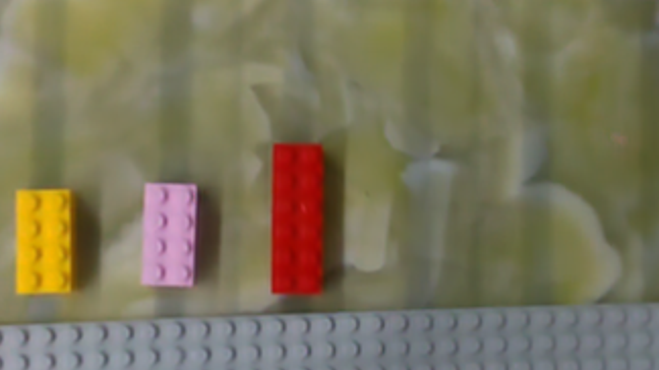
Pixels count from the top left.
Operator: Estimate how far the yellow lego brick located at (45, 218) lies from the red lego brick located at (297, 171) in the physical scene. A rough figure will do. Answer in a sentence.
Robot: They're about 3in apart.
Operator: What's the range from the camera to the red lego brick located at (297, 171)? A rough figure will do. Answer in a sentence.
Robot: It's 11in away.
